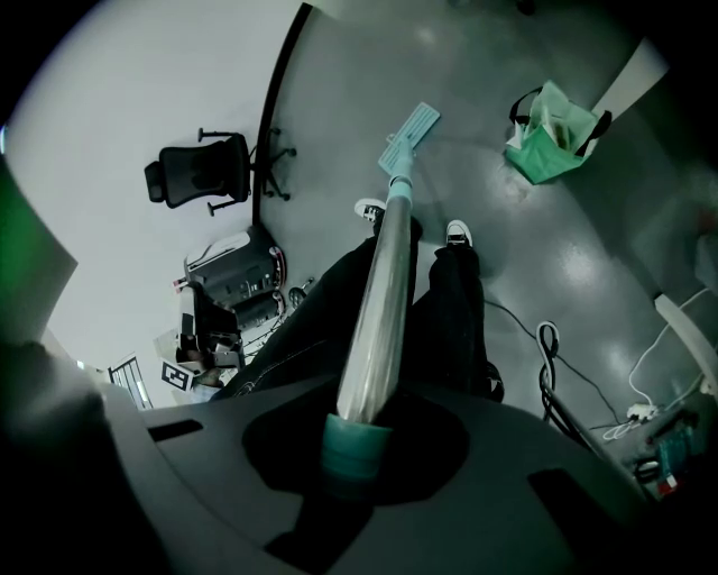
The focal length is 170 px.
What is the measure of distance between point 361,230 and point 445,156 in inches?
23.16

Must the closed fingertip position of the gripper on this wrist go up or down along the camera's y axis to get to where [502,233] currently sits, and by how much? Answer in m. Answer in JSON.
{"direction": "up", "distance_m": 0.264}

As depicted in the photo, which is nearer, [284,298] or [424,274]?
[424,274]

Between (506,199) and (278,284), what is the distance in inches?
89.36

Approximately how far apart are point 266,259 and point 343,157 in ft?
4.48

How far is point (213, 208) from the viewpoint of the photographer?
3.385ft

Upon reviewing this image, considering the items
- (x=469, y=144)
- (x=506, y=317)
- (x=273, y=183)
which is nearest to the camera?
(x=469, y=144)

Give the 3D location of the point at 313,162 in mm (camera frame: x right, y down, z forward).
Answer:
(-322, -884, 1011)

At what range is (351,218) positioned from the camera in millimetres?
1002

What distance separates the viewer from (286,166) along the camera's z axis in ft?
4.00

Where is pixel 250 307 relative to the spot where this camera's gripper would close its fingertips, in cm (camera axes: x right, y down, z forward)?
(-156.4, 22.3, 209.7)

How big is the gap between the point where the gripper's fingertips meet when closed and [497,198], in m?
0.75

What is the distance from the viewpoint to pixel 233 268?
153.2 centimetres

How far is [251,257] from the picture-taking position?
5.472 ft

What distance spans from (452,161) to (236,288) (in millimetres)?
2053

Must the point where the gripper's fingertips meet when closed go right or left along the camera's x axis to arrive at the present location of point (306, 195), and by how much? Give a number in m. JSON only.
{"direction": "left", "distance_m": 0.403}

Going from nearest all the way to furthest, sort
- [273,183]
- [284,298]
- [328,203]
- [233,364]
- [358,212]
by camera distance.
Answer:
[233,364] → [358,212] → [328,203] → [273,183] → [284,298]

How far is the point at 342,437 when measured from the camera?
0.07 m

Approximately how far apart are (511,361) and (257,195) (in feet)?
8.83

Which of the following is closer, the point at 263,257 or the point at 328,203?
the point at 328,203

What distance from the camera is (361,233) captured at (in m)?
0.99

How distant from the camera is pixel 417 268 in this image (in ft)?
2.74

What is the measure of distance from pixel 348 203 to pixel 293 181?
2.208ft

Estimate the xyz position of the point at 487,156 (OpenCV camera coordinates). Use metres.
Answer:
(0.473, -0.486, 0.442)

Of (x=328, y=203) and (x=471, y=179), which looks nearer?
(x=471, y=179)

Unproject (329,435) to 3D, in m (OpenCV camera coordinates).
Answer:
(-0.015, 0.073, 0.068)

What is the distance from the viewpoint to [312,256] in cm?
145.1
